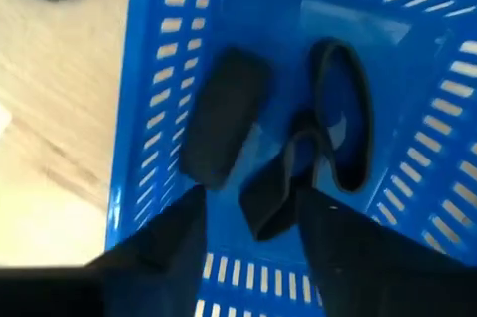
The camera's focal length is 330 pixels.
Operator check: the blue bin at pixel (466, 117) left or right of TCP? right
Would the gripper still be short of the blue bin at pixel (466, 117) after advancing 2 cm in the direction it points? no
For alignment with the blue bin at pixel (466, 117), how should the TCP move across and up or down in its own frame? 7.0 cm to the right and 2.7 cm up
